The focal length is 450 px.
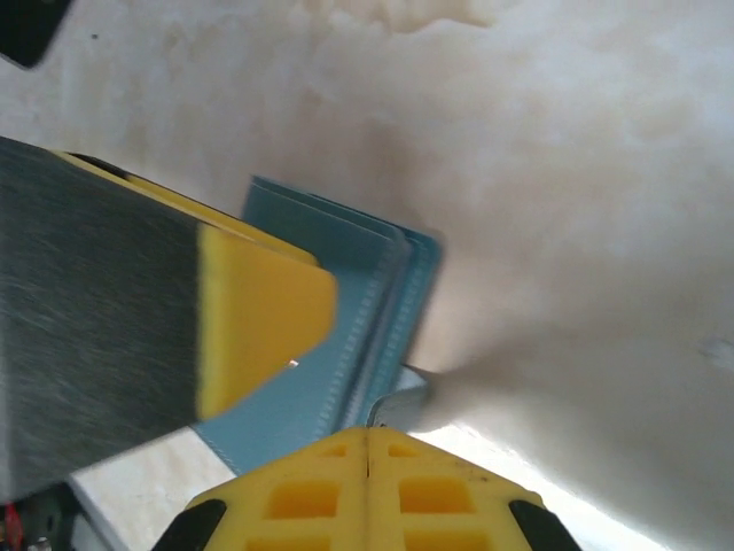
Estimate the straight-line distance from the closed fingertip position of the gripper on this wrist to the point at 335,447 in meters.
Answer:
0.015

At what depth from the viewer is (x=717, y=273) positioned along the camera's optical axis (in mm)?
98

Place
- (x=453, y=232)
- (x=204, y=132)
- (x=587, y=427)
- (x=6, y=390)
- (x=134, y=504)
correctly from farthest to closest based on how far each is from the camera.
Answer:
(x=134, y=504), (x=204, y=132), (x=453, y=232), (x=587, y=427), (x=6, y=390)

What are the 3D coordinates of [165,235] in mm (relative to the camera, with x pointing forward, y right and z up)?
(75, -33, 7)

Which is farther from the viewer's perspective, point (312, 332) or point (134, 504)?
point (134, 504)

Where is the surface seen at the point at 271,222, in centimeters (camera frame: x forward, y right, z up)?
(16.3, -3.5, 2.1)

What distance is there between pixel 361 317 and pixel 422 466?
2.73 inches

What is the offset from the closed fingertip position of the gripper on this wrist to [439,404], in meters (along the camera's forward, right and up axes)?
(0.043, 0.021, -0.002)

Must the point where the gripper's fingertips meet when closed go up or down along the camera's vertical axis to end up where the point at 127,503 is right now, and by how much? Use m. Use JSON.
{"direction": "down", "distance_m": 0.084}

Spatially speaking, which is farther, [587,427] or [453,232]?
[453,232]

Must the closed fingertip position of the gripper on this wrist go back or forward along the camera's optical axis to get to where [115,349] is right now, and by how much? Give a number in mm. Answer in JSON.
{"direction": "back", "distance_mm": 20}

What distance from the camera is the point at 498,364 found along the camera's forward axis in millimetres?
126

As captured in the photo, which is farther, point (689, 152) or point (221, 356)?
point (689, 152)

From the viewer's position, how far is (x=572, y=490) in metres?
0.114

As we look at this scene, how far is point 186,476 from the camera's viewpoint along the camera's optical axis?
0.209 meters

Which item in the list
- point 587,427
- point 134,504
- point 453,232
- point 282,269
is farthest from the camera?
point 134,504

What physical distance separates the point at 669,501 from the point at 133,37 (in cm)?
30.5

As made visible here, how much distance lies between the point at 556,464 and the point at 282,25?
18.1 cm

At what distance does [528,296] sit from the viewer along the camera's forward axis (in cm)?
12.2

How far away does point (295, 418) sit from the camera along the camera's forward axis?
151 mm

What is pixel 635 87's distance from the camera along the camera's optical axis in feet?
0.353

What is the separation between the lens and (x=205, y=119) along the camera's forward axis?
20.6 cm

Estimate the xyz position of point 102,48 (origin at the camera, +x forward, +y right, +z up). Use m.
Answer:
(0.266, -0.158, 0.138)

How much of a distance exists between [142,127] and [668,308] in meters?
0.247

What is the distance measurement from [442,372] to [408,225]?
0.153 ft

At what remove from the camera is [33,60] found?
11.8 cm

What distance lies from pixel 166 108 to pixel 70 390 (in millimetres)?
192
